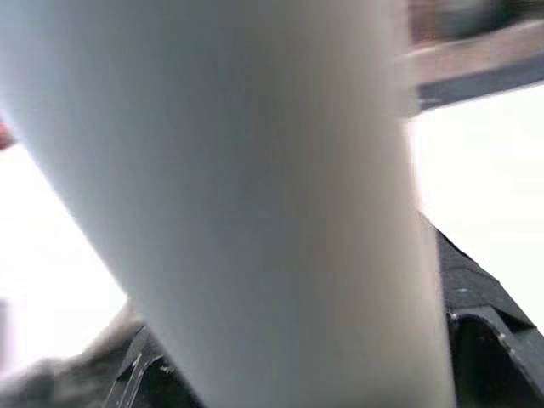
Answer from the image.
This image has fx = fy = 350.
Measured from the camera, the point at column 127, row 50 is 1.7in away.
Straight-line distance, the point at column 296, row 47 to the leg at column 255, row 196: 0.8in.
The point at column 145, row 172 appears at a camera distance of 1.8in.
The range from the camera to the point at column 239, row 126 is 1.7in.
